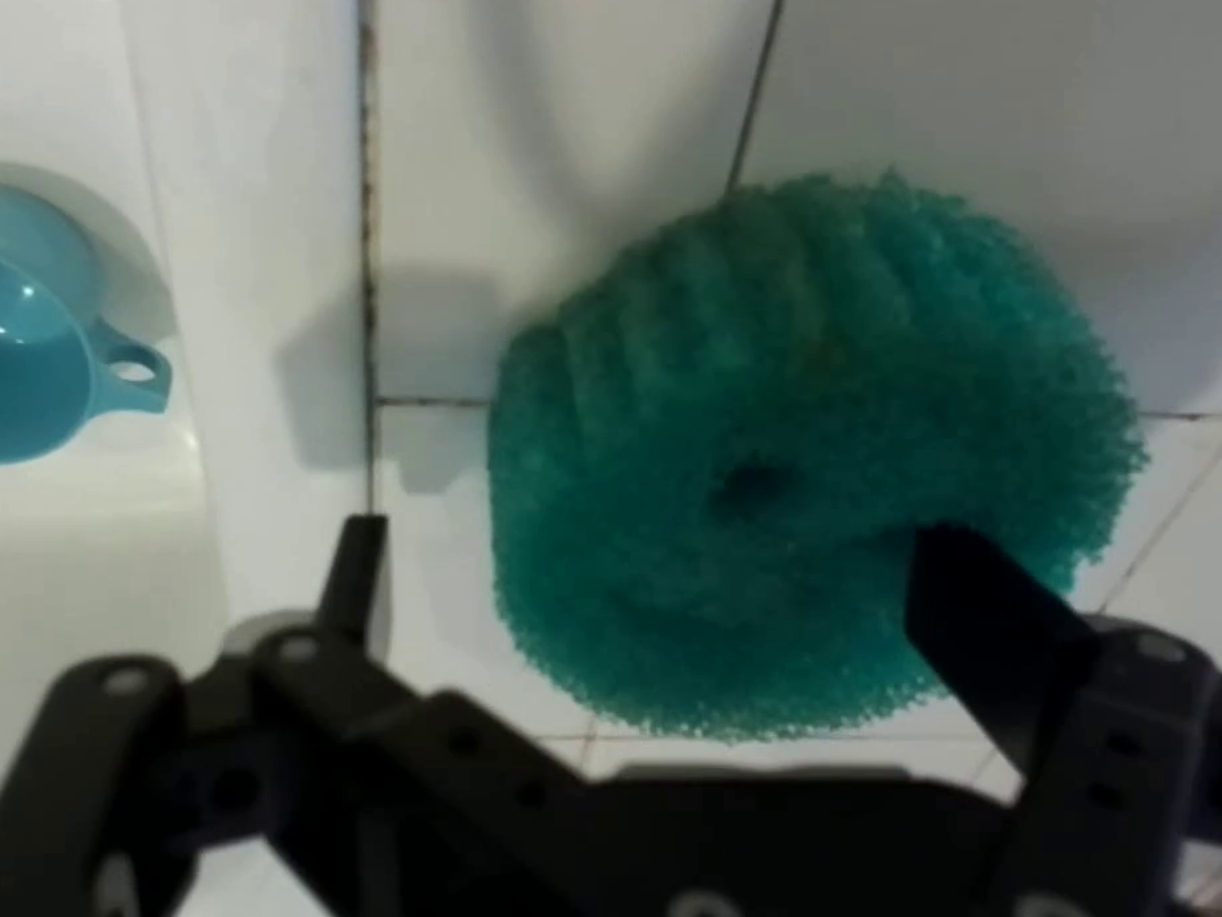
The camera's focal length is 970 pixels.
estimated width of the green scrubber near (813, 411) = 96 mm
